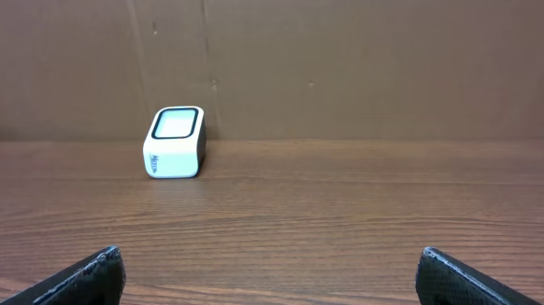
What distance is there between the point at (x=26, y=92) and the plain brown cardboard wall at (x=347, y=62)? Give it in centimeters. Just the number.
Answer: 68.0
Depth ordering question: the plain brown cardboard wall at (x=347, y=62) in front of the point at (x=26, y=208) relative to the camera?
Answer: no
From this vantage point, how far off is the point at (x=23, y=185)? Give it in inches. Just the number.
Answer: 19.9
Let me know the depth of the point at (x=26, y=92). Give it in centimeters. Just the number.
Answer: 64.6
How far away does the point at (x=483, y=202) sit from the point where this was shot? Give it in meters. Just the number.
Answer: 0.419
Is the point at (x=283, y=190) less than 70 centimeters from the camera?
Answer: yes
